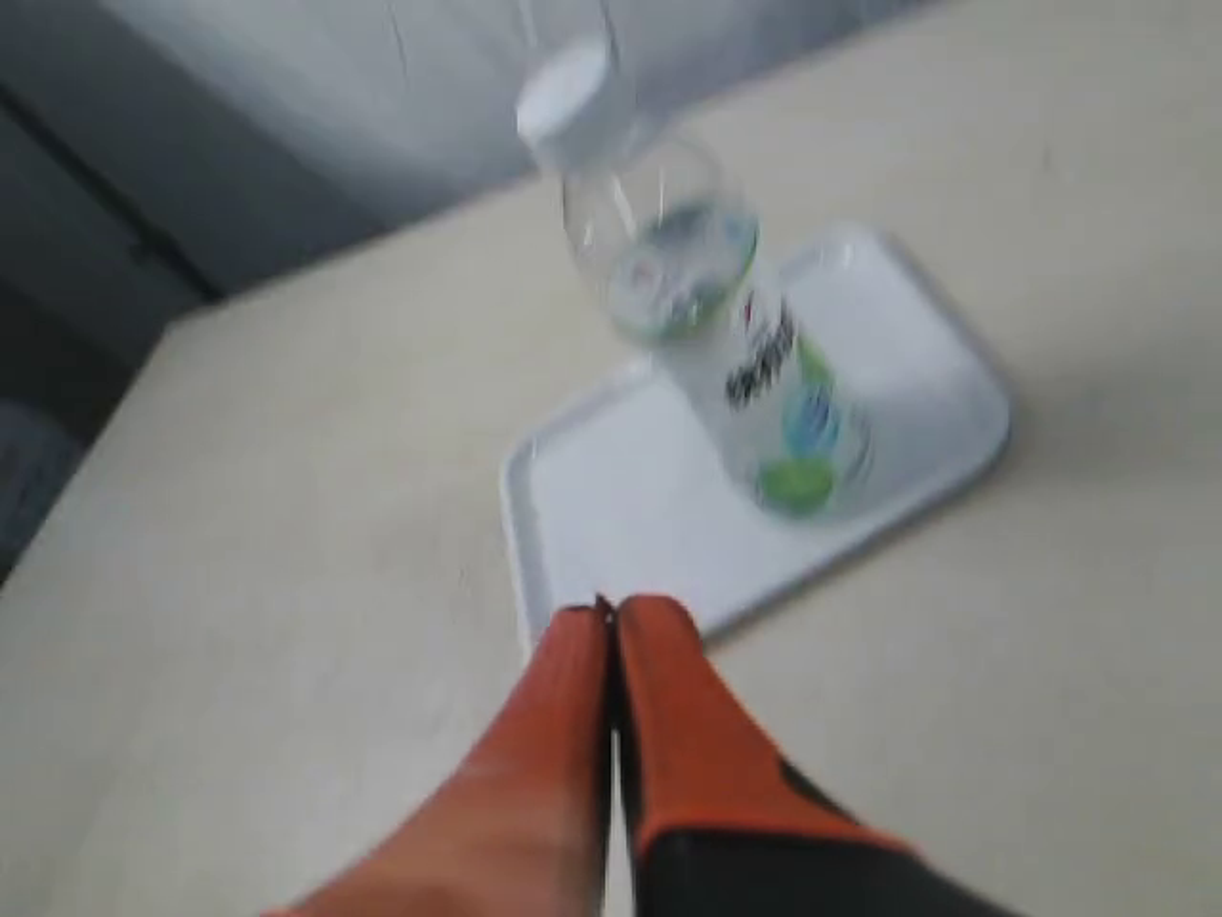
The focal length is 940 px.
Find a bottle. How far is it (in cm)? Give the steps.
Pixel: (663, 237)
Edges: (620, 329), (757, 238)
Span in the image = sqrt((757 - 620)^2 + (329 - 238)^2) = 164 px
Physical span: about 6.2 cm
Depth = focal length * physical span / span in the image = 940 * 6.2 / 164 = 35.5 cm
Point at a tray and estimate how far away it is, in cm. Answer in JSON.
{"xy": [621, 505], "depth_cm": 52.8}
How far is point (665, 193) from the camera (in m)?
0.330
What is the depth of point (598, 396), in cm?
58.6
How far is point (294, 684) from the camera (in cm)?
58.9
